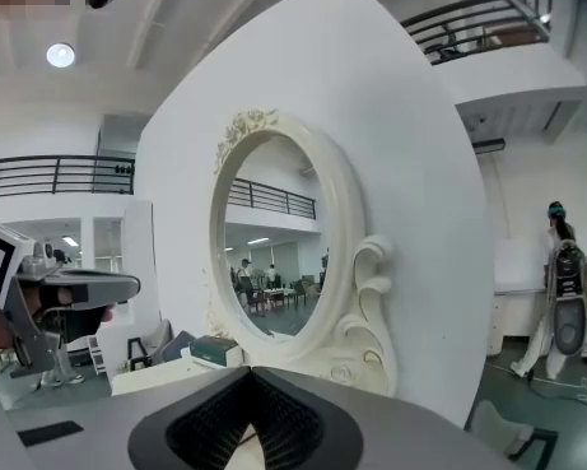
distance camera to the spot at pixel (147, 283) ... 1.35 m
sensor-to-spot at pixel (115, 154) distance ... 3.15 m
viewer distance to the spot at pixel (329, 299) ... 0.33 m
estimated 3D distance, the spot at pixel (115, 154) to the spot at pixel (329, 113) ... 5.12 m
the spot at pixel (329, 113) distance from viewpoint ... 0.39 m
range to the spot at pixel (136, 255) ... 1.34 m
